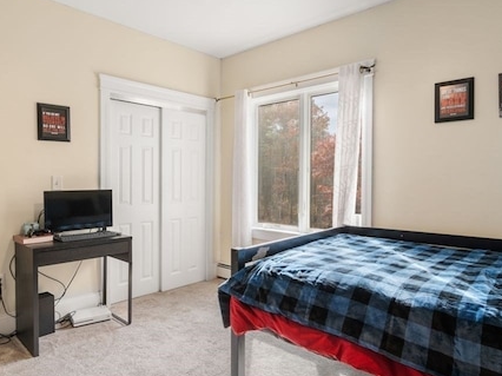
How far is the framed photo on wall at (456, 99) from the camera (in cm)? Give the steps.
Edge pixels: (454, 80), (454, 121)
Real size ≈ 30.5 cm
Size in pixels = 121 − 80 = 41 px
Focal length ≈ 360 px
Distance from the camera = focal length × real size / size in pixels = 360 × 30.5 / 41 = 267.8 cm
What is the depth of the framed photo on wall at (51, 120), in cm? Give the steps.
Edge pixels: (53, 104), (53, 141)
Real size ≈ 31.0 cm
Size in pixels = 141 − 104 = 37 px
Distance from the camera = focal length × real size / size in pixels = 360 × 31.0 / 37 = 301.6 cm
